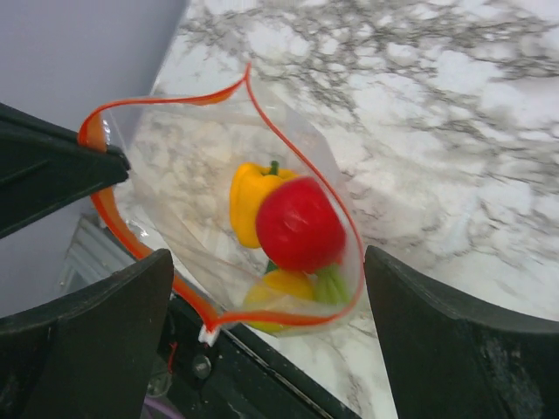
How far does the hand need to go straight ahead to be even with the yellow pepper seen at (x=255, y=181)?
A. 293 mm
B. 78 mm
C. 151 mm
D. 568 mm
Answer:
C.
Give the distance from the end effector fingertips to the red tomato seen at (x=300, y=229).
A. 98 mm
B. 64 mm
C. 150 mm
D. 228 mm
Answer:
A.
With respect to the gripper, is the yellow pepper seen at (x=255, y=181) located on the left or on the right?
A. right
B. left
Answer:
B.
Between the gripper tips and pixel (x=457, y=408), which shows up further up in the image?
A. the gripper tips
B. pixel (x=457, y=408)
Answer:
A.
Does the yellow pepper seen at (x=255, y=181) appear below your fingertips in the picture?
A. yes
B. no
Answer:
B.
